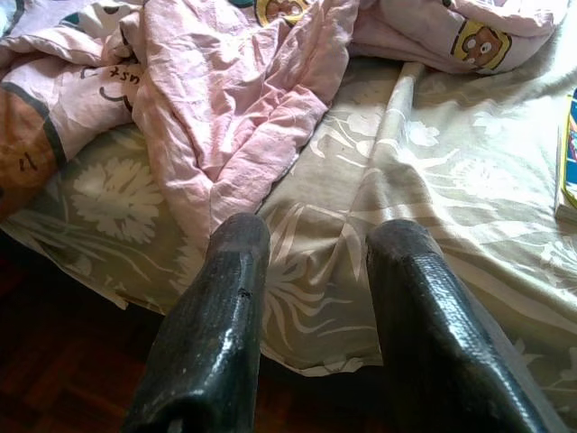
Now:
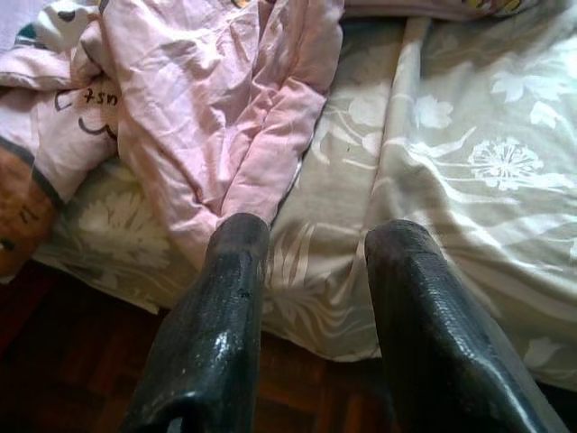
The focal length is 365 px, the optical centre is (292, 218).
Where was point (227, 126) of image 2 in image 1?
[236, 114]
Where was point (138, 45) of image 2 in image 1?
[171, 29]
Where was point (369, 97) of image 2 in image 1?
[365, 114]
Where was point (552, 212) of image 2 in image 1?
[524, 220]
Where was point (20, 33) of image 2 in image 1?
[64, 19]
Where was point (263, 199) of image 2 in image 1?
[259, 175]
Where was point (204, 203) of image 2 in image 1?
[203, 169]
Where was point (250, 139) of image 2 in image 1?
[255, 126]
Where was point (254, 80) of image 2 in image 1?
[266, 82]
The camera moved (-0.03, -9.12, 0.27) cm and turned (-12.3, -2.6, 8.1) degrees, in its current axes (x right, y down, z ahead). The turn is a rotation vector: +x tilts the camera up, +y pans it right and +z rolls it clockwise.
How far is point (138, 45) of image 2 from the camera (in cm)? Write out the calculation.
Same point in image 1: (171, 29)
Lens distortion: small
With the camera's turn undone = (171, 29) rotated by (12.3, 2.6, -8.1) degrees = (139, -58)
Parallax in y = -58 - 45 = -103 px
Pixels from centre = -58 - 218 = -276 px
Depth = (focal length * move down - pixels from centre * move ahead) / parallax = (365 * (-9.12) - (-276) * 0.27) / (-103) = (-3328.8 - (-74.52)) / (-103) = -3254.28 / (-103) = 31.6 cm
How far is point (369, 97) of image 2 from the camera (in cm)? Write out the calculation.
Same point in image 1: (365, 114)
Lens distortion: small
With the camera's turn undone = (365, 114) rotated by (12.3, 2.6, -8.1) degrees = (367, 9)
Parallax in y = 9 - 97 = -88 px
Pixels from centre = 9 - 218 = -209 px
Depth = (focal length * move down - pixels from centre * move ahead) / parallax = (365 * (-9.12) - (-209) * 0.27) / (-88) = (-3328.8 - (-56.43)) / (-88) = -3272.37 / (-88) = 37.2 cm
